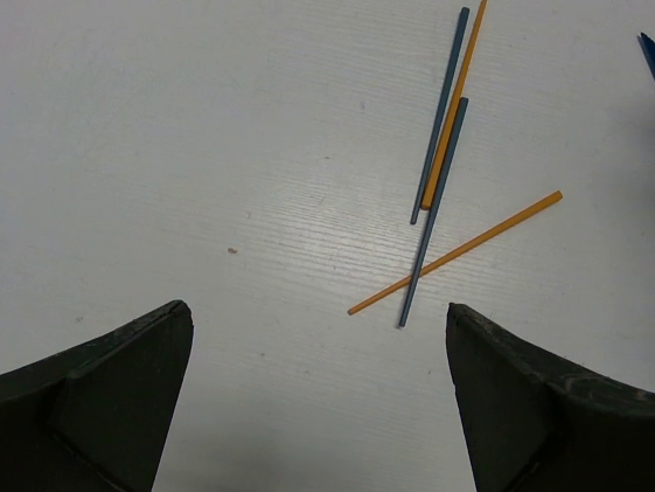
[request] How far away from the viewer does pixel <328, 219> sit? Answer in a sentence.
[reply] The camera is 13.6 inches from pixel <328, 219>.
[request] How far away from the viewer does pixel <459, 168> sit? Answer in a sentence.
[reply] The camera is 14.0 inches from pixel <459, 168>.
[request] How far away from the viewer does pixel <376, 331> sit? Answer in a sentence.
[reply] The camera is 13.1 inches from pixel <376, 331>.
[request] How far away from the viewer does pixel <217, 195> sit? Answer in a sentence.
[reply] The camera is 13.7 inches from pixel <217, 195>.
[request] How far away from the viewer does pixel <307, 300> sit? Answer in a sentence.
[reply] The camera is 13.2 inches from pixel <307, 300>.
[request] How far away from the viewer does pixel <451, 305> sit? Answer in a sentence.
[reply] The camera is 5.8 inches from pixel <451, 305>.
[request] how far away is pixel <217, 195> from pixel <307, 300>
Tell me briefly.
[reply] Just about 4.1 inches.
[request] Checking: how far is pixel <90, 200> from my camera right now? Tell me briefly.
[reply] Depth: 13.6 inches.
